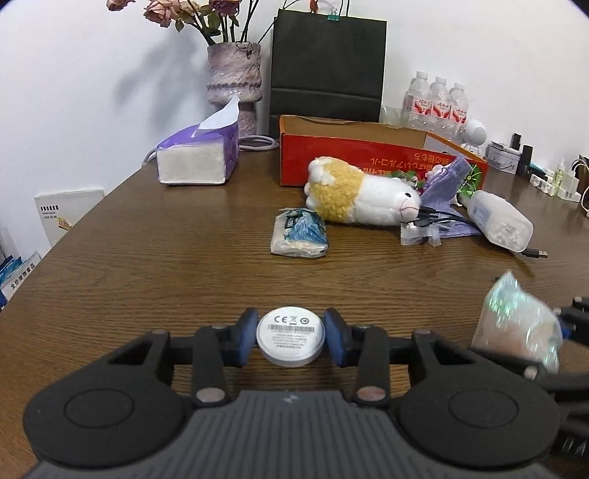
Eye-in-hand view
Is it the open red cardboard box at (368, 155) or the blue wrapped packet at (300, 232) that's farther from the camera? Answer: the open red cardboard box
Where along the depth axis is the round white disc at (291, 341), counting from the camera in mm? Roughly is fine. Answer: ~148 mm
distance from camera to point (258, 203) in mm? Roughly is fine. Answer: ~321 mm
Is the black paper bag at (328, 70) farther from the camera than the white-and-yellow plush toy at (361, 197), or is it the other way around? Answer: the black paper bag
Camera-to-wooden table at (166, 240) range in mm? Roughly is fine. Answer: ~250 mm
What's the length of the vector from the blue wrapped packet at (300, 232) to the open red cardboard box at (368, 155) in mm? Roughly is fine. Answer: ~177 mm
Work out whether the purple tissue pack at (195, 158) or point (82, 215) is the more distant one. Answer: point (82, 215)
